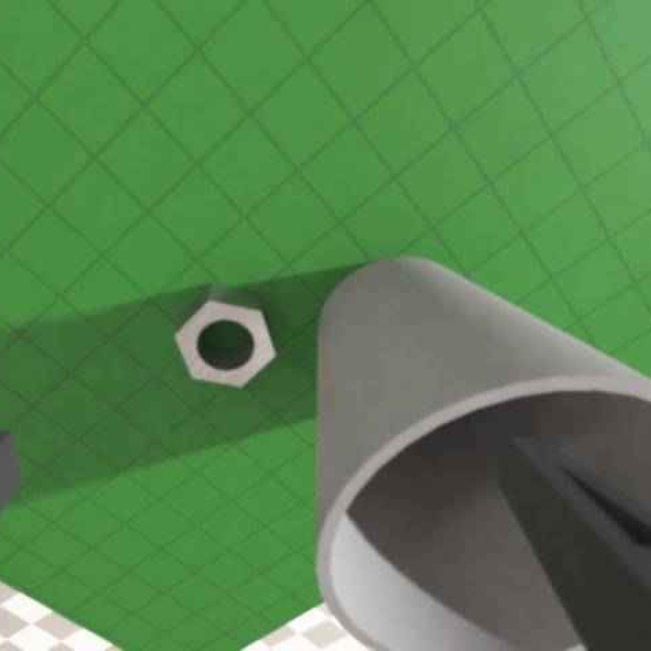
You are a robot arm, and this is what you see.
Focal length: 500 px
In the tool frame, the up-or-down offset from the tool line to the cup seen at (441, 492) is 65 millimeters down.
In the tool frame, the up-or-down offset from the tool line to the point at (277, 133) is 45 millimeters up.
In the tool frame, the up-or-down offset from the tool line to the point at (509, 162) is 36 millimeters up.
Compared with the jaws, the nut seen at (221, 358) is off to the left.
